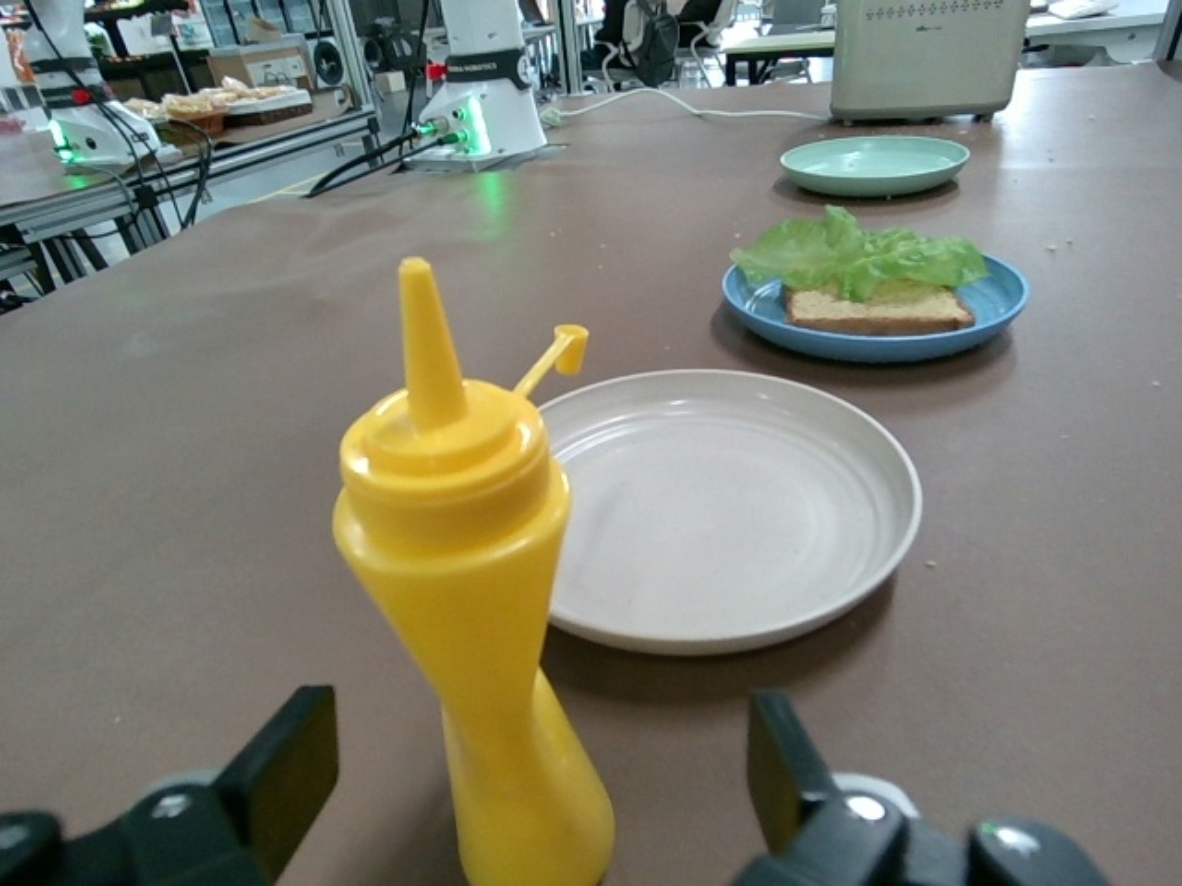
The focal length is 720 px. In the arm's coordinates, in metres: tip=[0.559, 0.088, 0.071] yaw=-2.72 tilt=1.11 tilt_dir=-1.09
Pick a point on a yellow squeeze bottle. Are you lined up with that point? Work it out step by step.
Yellow squeeze bottle: pixel (453, 506)
Spot straight below the gripper: (548, 705)
Error right in the picture ≈ -0.005 m
Error up in the picture ≈ -0.010 m (measured in the arm's xy plane; from this camera angle, the point appears above the landing spot)
Picture right, in the arm's axes = (cos(yaw), sin(yaw)) = (cos(-2.72), sin(-2.72)) = (-0.912, -0.409)
Picture up, in the arm's axes = (-sin(yaw), cos(yaw)) = (0.409, -0.912)
Move = error right × picture right + error up × picture up = -0.005 × (-0.912, -0.409) + (-0.010) × (0.409, -0.912) = (0.000, 0.011) m
Target = tip + move = (0.559, 0.088) + (0.000, 0.011) = (0.559, 0.099) m
Distance to move = √(0.000² + 0.011²) = 0.011 m
Lined up (within 0.02 m)? 0.011 < 0.02, so yes
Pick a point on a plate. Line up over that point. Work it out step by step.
Plate: pixel (745, 506)
Spot straight below the gripper: (548, 705)
Error right in the picture ≈ 0.074 m
Error up in the picture ≈ 0.156 m
Picture right, in the arm's axes = (cos(yaw), sin(yaw)) = (cos(-2.72), sin(-2.72)) = (-0.912, -0.409)
Picture up, in the arm's axes = (-sin(yaw), cos(yaw)) = (0.409, -0.912)
Move = error right × picture right + error up × picture up = 0.074 × (-0.912, -0.409) + 0.156 × (0.409, -0.912) = (-0.004, -0.173) m
Target = tip + move = (0.559, 0.088) + (-0.004, -0.173) = (0.555, -0.085) m
Distance to move = √((-0.004)² + (-0.173)²) = 0.173 m
Lined up before moving (within 0.02 m)? 0.173 ≥ 0.02, so no
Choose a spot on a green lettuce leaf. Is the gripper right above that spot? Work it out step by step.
Green lettuce leaf: pixel (806, 253)
Spot straight below the gripper: (548, 705)
Error right in the picture ≈ 0.163 m
Error up in the picture ≈ 0.403 m
Picture right, in the arm's axes = (cos(yaw), sin(yaw)) = (cos(-2.72), sin(-2.72)) = (-0.912, -0.409)
Picture up, in the arm's axes = (-sin(yaw), cos(yaw)) = (0.409, -0.912)
Move = error right × picture right + error up × picture up = 0.163 × (-0.912, -0.409) + 0.403 × (0.409, -0.912) = (0.016, -0.434) m
Target = tip + move = (0.559, 0.088) + (0.016, -0.434) = (0.575, -0.346) m
Distance to move = √(0.016² + (-0.434)²) = 0.434 m
Lined up (within 0.02 m)? 0.434 ≥ 0.02, so no
